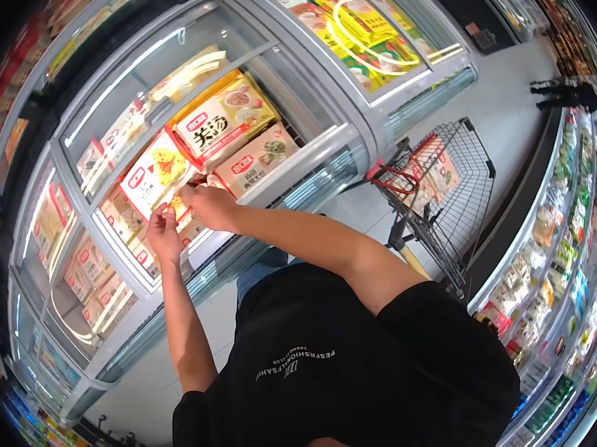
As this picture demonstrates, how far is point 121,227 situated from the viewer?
27.11 inches

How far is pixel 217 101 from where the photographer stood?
2.145 feet

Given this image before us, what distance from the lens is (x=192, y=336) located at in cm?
36.6

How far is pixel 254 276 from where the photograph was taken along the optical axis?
2.041ft

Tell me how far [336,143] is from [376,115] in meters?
0.135

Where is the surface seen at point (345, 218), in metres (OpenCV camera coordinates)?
(0.323, -0.035, 1.551)

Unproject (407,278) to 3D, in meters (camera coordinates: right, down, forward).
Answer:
(0.134, 0.067, 0.253)

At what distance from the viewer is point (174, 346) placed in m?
0.353

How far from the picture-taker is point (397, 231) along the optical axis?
51.3 cm

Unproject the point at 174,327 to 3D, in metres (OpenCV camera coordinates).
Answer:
(-0.246, 0.200, 0.366)

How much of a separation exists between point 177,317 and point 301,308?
0.249m

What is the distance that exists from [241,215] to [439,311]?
341mm

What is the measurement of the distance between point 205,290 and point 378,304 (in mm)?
591

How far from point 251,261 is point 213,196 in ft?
1.098

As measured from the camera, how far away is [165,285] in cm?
39.3

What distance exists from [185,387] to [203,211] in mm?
346

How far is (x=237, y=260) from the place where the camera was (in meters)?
0.712

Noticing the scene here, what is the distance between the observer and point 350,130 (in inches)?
20.81
